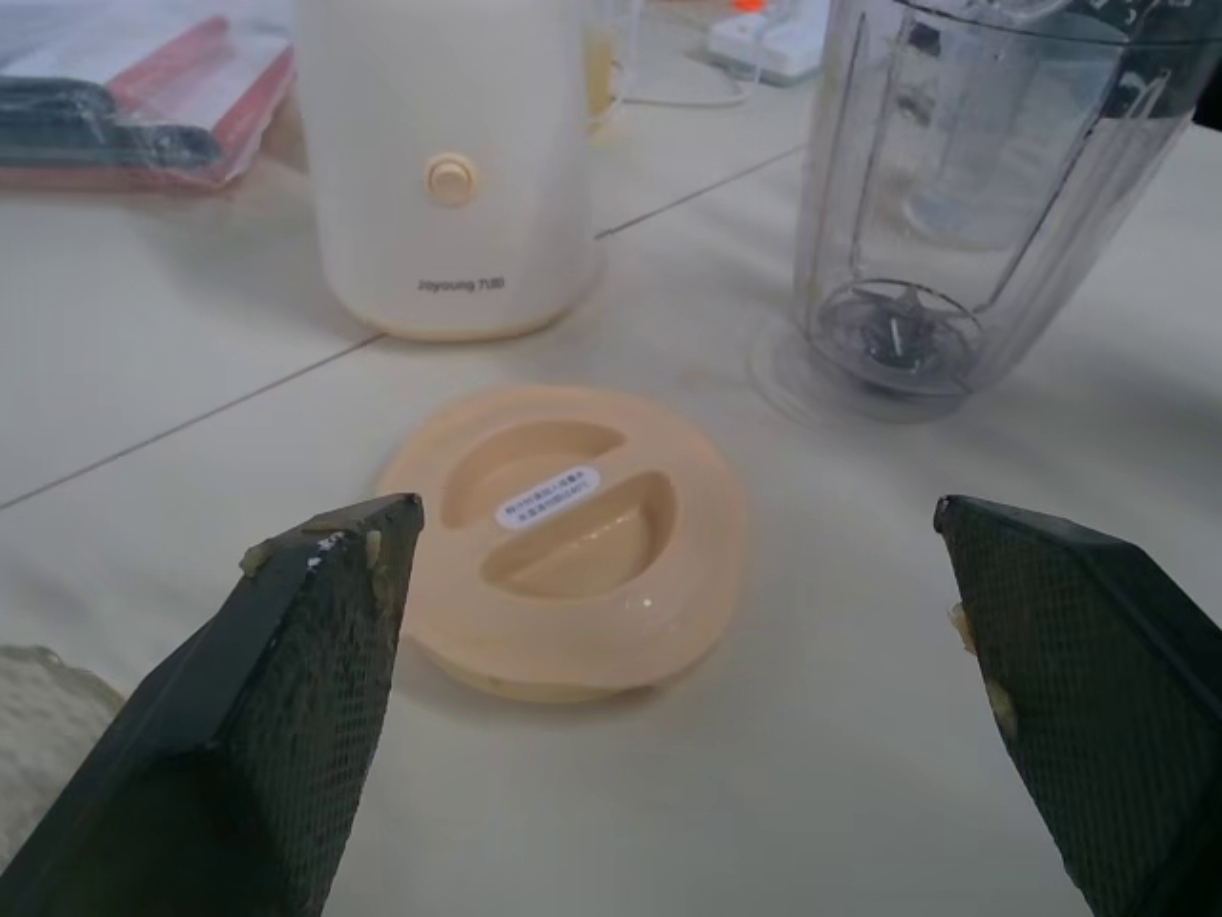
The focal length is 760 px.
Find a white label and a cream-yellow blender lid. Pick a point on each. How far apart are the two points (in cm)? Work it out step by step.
White label: pixel (579, 482), depth ≈ 26.7 cm
Cream-yellow blender lid: pixel (583, 545), depth ≈ 26.9 cm
Difference in the image plane ≈ 2.3 cm
Depth difference = 26.9 − 26.7 = 0.2 cm
Total distance = √(difference in the image plane² + depth difference²) = √(2.3² + 0.2²) = 2.3 cm
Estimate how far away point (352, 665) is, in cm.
7.5
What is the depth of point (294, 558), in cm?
7.1
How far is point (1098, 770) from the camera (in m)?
0.07
